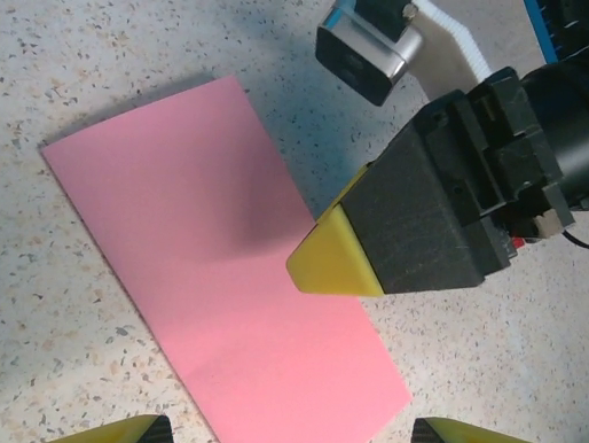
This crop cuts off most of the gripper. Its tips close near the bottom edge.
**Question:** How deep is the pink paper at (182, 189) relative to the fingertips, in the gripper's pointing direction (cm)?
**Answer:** 14

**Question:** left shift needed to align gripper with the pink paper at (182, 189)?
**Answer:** Yes.

